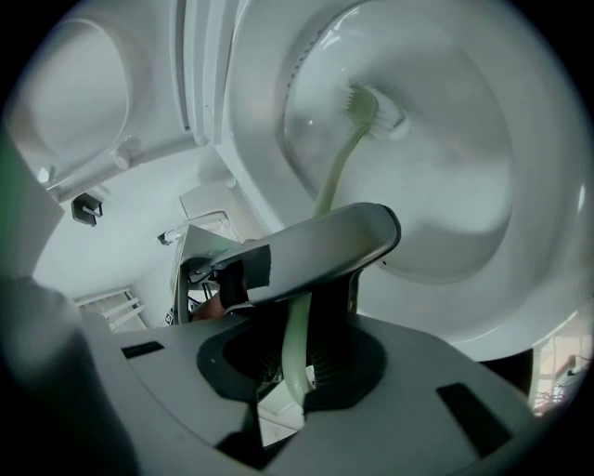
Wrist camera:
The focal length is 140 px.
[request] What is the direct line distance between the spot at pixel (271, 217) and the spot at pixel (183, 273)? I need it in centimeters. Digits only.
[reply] 15.6
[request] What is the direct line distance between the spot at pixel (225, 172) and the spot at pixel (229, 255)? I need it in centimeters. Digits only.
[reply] 127.2
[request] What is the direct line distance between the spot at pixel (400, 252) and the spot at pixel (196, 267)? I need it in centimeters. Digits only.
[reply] 30.3
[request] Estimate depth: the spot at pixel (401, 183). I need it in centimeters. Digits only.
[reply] 22.1
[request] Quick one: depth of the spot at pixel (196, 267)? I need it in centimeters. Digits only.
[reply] 9.5
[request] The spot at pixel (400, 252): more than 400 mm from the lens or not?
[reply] No
